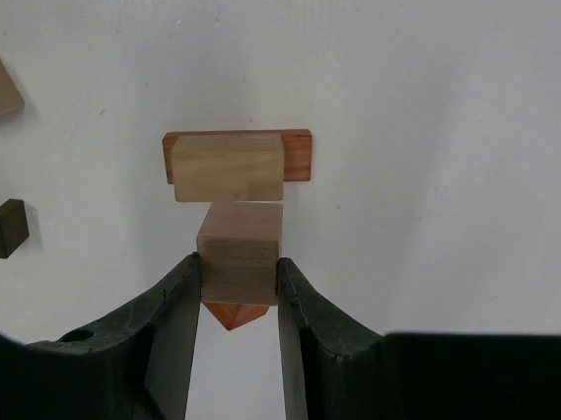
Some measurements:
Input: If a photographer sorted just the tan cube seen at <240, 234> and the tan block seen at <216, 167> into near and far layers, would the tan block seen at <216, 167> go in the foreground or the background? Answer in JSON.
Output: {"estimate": "the background"}
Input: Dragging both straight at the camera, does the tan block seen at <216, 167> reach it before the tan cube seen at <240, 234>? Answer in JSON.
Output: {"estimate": "no"}
